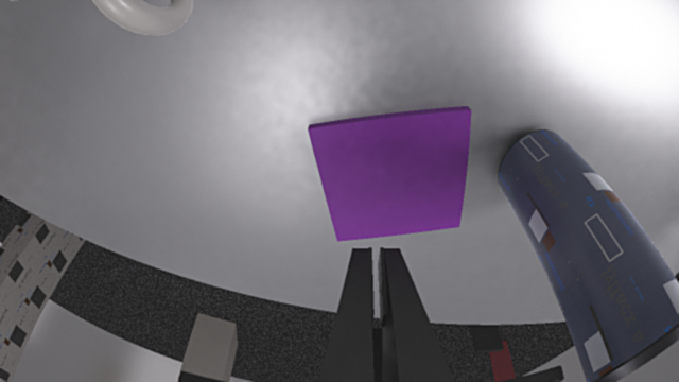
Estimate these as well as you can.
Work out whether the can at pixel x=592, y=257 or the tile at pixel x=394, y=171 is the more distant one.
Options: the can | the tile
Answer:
the tile
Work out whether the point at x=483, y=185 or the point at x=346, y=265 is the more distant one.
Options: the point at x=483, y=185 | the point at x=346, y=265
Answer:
the point at x=346, y=265
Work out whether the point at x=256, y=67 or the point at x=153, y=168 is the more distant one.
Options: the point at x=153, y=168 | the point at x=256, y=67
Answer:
the point at x=153, y=168
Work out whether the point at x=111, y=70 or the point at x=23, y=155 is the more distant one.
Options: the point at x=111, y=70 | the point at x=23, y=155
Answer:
the point at x=23, y=155
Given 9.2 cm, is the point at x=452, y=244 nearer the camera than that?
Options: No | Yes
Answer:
No
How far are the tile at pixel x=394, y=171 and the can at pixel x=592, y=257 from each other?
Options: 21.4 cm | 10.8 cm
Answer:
10.8 cm
